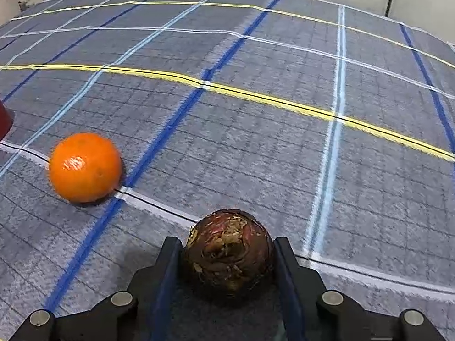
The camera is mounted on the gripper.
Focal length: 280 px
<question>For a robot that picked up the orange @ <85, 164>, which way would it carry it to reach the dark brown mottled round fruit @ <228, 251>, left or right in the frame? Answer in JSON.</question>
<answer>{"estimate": "right"}</answer>
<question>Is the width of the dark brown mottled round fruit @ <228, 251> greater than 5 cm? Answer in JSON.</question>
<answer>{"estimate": false}</answer>
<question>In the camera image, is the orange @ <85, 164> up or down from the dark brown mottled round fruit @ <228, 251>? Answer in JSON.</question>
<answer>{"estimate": "up"}</answer>
